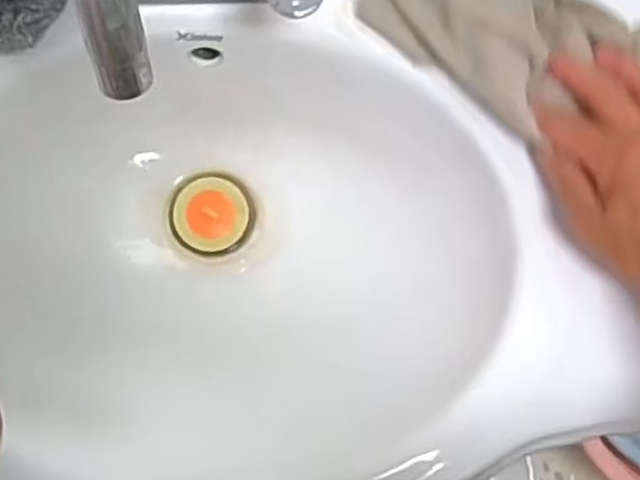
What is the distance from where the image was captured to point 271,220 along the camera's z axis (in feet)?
2.052

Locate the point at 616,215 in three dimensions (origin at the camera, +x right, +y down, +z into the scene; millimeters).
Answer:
(164, -13, 465)

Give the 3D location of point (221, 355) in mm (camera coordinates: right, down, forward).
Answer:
(-76, 89, 605)

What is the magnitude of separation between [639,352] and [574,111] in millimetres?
151

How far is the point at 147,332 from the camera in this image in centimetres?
59.5

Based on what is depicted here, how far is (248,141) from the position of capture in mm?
616

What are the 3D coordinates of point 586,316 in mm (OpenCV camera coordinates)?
(163, 48, 511)

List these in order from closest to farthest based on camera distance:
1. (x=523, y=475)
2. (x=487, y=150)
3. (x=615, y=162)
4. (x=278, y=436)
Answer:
1. (x=615, y=162)
2. (x=487, y=150)
3. (x=278, y=436)
4. (x=523, y=475)

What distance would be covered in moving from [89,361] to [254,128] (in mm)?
215

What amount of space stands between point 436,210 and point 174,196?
20.0 cm

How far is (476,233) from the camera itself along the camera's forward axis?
0.546 meters

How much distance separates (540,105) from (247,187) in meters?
0.228

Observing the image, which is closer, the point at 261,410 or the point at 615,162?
the point at 615,162

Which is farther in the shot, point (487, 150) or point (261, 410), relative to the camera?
point (261, 410)

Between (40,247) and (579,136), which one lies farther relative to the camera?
(40,247)

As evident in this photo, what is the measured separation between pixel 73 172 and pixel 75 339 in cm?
12.3

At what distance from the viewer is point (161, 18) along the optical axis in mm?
510

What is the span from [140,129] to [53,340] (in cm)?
16.9

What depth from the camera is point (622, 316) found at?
1.662 ft

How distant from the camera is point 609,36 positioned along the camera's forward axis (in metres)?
0.524

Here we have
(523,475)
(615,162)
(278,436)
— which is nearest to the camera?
(615,162)

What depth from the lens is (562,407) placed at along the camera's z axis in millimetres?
507

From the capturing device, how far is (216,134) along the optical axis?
61.1 centimetres
